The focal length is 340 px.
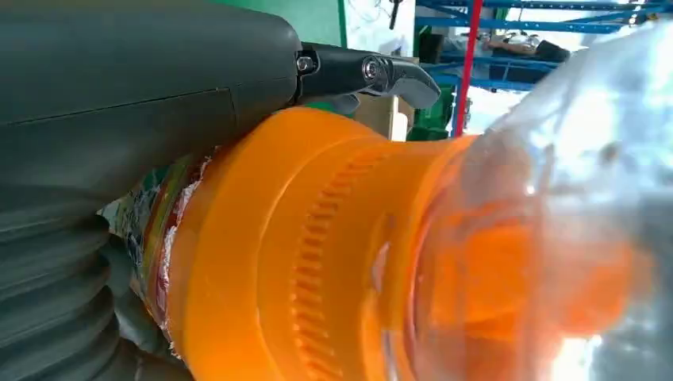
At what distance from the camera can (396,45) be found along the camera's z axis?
99.3 cm

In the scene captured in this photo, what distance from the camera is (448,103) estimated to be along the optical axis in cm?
246.7
